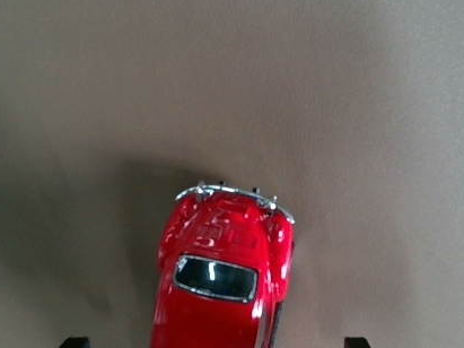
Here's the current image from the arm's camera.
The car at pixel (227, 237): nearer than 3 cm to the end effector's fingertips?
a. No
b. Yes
a
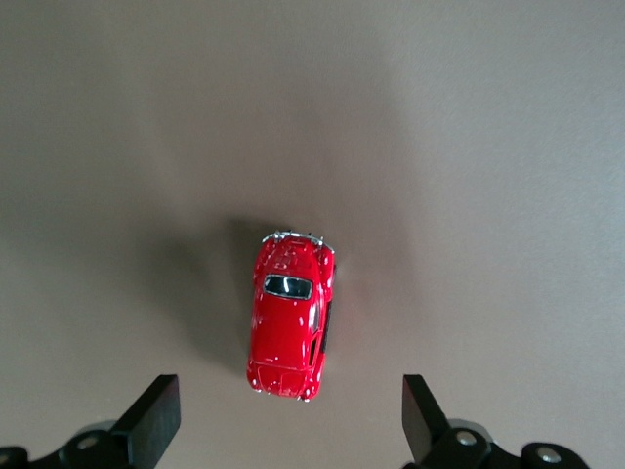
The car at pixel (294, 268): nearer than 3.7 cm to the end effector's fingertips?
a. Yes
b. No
b
